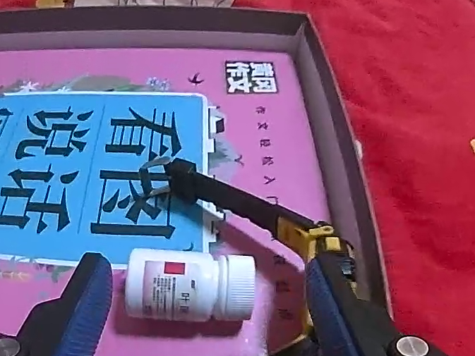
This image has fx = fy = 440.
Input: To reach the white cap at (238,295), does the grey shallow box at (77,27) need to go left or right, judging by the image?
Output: right
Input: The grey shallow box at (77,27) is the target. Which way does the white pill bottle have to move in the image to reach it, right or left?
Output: left
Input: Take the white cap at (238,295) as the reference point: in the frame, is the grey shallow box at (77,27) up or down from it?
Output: up
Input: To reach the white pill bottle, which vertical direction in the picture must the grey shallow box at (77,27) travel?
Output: down
